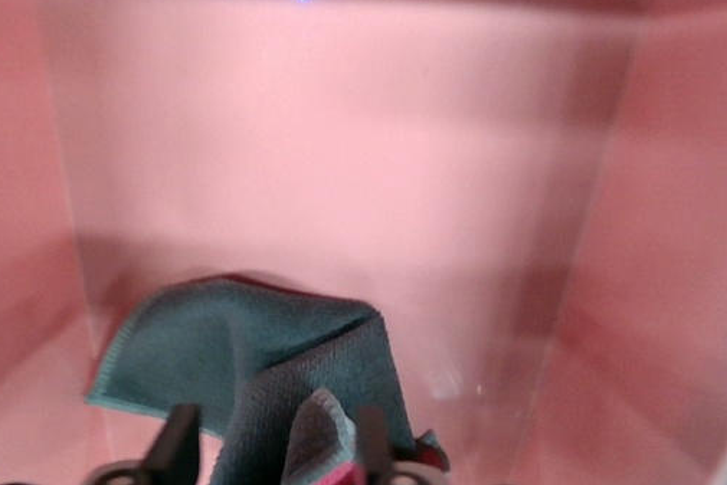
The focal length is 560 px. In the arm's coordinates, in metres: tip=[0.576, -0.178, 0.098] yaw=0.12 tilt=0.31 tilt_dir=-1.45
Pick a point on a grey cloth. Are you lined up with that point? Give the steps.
Grey cloth: at (238, 347)
Going straight down, the gripper lands at: (290, 282)
Error right in the picture ≈ -0.023 m
Error up in the picture ≈ -0.023 m
Picture right, in the arm's axes = (cos(yaw), sin(yaw)) = (cos(0.12), sin(0.12)) = (0.993, 0.120)
Picture up, in the arm's axes = (-sin(yaw), cos(yaw)) = (-0.120, 0.993)
Move = error right * picture right + error up * picture up = -0.023 * (0.993, 0.120) + (-0.023) * (-0.120, 0.993) = (-0.020, -0.026) m
New position = tip + move = (0.576, -0.178) + (-0.020, -0.026) = (0.556, -0.204) m
Length of the move = sqrt((-0.020)^2 + (-0.026)^2) = 0.033 m
Lined up (within 0.02 m)? 0.033 >= 0.02, so no
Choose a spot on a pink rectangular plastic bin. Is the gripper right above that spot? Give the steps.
Pink rectangular plastic bin: at (481, 128)
Going straight down, the gripper lands at: (290, 282)
Error right in the picture ≈ 0.077 m
Error up in the picture ≈ 0.068 m
Picture right, in the arm's axes = (cos(yaw), sin(yaw)) = (cos(0.12), sin(0.12)) = (0.993, 0.120)
Picture up, in the arm's axes = (-sin(yaw), cos(yaw)) = (-0.120, 0.993)
Move = error right * picture right + error up * picture up = 0.077 * (0.993, 0.120) + 0.068 * (-0.120, 0.993) = (0.068, 0.077) m
New position = tip + move = (0.576, -0.178) + (0.068, 0.077) = (0.644, -0.101) m
Length of the move = sqrt(0.068^2 + 0.077^2) = 0.103 m
Lined up (within 0.02 m)? 0.103 >= 0.02, so no
